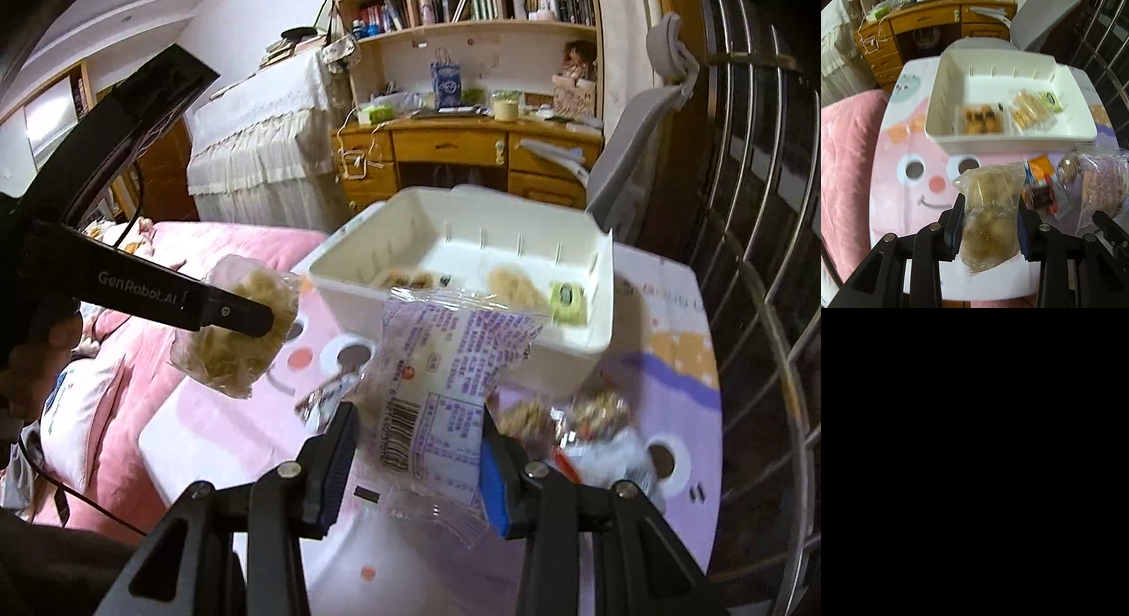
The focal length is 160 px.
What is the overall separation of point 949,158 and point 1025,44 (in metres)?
0.584

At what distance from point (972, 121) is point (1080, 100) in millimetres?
246

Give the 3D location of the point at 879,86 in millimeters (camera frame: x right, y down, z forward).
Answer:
(-968, -677, 1246)

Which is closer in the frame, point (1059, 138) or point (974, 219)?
point (974, 219)

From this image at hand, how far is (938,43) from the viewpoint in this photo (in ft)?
3.893

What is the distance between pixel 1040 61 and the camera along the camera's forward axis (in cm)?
33.4

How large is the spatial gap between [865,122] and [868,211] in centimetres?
35.1

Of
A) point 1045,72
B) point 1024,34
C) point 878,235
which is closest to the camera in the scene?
point 878,235

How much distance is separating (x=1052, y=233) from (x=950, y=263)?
0.818 feet

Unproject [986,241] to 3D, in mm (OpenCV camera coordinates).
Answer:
(8, 62, 98)

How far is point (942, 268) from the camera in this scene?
0.234m

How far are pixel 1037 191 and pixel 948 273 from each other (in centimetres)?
23.0

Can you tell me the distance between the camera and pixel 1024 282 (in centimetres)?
21.7

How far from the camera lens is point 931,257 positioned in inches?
2.43

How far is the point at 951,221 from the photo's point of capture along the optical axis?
0.298 ft

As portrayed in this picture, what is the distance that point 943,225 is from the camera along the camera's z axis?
0.290 ft

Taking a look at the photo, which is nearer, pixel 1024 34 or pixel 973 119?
pixel 973 119

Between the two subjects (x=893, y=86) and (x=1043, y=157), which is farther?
(x=893, y=86)

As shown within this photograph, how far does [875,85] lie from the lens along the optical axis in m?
1.181

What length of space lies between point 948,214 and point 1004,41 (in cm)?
103.8

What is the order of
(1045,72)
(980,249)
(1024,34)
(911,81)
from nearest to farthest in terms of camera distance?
1. (980,249)
2. (1045,72)
3. (911,81)
4. (1024,34)

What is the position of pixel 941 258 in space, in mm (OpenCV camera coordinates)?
(-20, 58, 71)

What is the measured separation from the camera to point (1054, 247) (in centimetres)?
6.1
